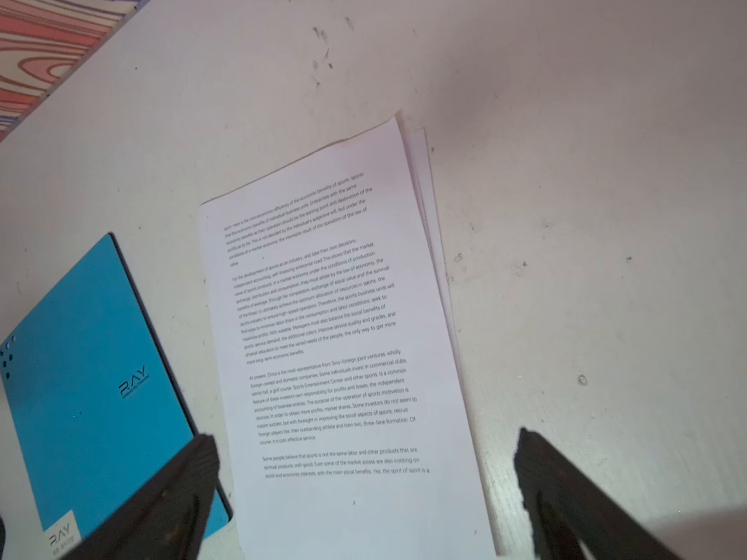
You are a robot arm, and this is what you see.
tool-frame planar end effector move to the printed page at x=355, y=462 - left by 0.2 cm, then down by 15.6 cm
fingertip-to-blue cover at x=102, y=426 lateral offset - left by 27.8 cm
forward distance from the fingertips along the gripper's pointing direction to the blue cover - 19.2 cm
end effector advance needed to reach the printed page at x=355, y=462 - 10.3 cm
